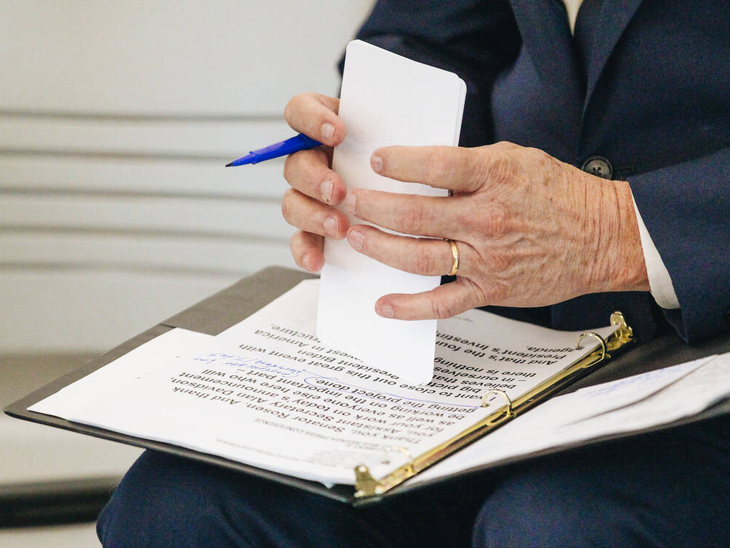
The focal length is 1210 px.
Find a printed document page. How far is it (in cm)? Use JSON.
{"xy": [312, 390], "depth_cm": 72.4}
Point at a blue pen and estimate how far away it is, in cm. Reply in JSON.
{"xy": [277, 150], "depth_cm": 73.5}
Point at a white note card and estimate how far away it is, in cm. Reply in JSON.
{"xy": [351, 273], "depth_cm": 75.9}
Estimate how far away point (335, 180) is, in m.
0.732
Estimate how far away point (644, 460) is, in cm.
65.7
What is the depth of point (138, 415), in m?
0.687
